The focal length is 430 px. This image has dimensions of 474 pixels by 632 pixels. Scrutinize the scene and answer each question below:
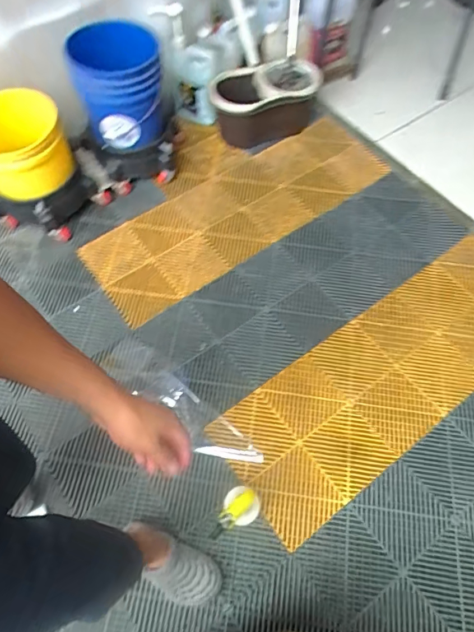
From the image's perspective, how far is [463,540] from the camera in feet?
3.555

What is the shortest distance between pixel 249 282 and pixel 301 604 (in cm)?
93.0

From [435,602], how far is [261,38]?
7.479ft

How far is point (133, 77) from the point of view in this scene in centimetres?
144.9

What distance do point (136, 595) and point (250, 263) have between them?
103.2 cm

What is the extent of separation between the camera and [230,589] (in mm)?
1033

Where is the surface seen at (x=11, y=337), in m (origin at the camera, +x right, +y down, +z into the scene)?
(-0.219, 0.021, 0.417)

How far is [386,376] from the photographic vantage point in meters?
1.290

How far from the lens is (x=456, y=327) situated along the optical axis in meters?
1.361

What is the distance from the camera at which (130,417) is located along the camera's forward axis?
48.2 cm

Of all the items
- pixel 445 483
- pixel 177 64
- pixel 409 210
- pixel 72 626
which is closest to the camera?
pixel 72 626

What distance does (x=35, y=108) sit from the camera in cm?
146.1

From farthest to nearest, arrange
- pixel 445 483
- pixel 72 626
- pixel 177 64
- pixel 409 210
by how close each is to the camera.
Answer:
pixel 177 64 → pixel 409 210 → pixel 445 483 → pixel 72 626

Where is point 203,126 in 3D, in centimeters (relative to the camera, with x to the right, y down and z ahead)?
(-15.1, -86.0, 195.2)

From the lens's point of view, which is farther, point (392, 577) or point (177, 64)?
point (177, 64)

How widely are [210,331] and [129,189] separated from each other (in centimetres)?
72.7

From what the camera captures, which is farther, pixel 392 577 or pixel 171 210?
pixel 171 210

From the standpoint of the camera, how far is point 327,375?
129.7 centimetres

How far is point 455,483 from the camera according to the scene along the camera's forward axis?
114.3cm

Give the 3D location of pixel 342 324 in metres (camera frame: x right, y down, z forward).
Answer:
(0.337, 0.026, 1.365)

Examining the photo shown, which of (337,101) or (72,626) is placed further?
(337,101)

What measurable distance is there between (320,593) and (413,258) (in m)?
1.053

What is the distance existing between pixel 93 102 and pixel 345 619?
66.46 inches
